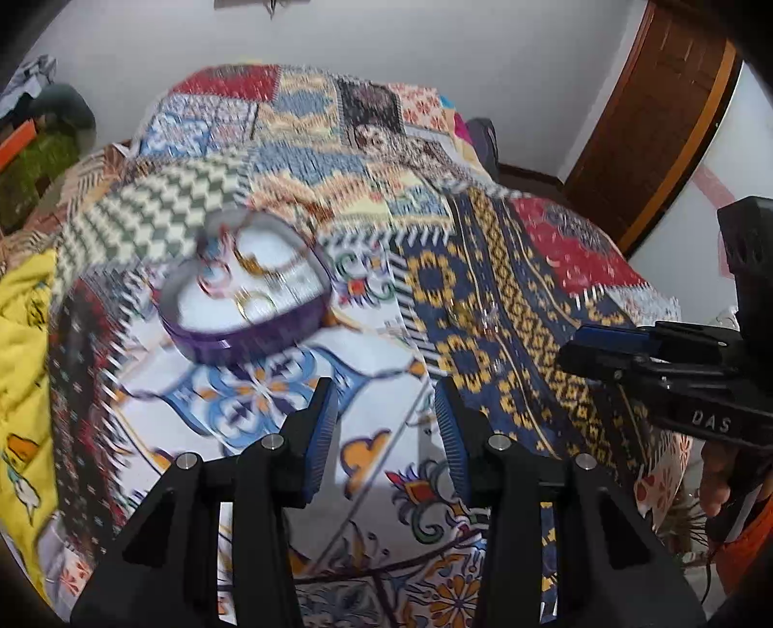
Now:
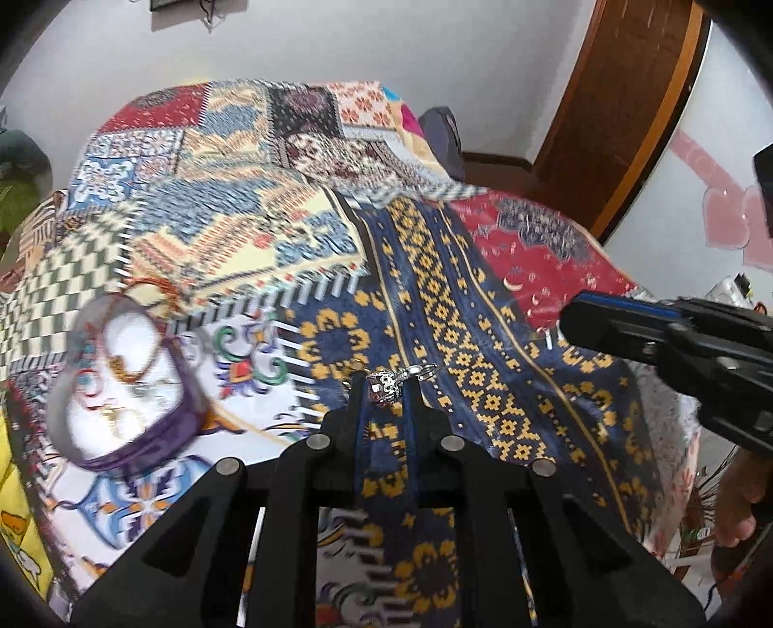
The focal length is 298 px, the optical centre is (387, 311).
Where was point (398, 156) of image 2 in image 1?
[451, 158]
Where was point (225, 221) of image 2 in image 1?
[342, 176]
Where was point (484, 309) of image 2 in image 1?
[532, 276]
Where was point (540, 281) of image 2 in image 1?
[573, 262]
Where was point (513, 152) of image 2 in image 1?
[546, 170]
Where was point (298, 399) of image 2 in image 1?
[402, 314]
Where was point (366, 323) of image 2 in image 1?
[454, 268]
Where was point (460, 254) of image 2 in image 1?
[516, 234]
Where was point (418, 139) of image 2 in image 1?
[467, 146]
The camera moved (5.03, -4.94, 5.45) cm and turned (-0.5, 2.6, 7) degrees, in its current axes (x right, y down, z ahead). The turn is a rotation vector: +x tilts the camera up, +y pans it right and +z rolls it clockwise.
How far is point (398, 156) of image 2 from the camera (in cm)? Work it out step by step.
In image 1: (451, 158)
Lens distortion: too large to triangulate
Depth ~ 51.9 cm
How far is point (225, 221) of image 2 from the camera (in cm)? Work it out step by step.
In image 1: (342, 176)
Lens distortion: too large to triangulate
Depth ~ 18.0 cm
